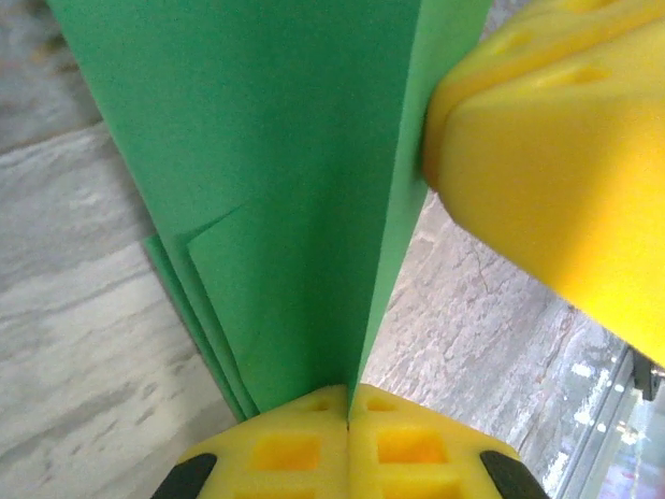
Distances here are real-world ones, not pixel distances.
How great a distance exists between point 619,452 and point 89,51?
37.0 cm

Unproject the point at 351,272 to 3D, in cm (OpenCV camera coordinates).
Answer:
(0.3, 0.4, 7.1)

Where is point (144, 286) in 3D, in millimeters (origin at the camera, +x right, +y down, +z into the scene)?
(-28, 6, 64)

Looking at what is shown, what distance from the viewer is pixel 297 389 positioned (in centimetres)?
8.4

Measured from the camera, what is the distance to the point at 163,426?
0.069 metres

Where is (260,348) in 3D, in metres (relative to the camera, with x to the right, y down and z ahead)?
(-0.013, 0.018, 0.076)

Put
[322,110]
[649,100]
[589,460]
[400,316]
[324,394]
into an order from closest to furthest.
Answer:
[649,100]
[322,110]
[324,394]
[400,316]
[589,460]

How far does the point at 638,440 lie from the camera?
1.070 feet

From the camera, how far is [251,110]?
6.2cm

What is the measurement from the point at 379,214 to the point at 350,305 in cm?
2.0

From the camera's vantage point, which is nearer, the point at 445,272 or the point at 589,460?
the point at 445,272

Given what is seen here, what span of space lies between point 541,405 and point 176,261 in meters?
0.176

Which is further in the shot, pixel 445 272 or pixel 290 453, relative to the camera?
pixel 445 272

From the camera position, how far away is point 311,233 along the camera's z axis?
0.237 feet

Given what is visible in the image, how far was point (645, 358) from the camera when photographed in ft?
0.909

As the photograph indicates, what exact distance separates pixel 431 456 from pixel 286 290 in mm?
38

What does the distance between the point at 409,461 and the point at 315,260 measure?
0.126ft

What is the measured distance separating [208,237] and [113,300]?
1.6 cm

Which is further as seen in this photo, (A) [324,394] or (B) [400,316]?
(B) [400,316]

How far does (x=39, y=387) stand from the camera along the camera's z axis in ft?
0.185

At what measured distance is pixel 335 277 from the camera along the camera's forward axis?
0.073 meters

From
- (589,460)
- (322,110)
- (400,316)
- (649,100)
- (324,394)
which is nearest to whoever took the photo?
(649,100)

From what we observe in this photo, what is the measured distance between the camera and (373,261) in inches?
2.63
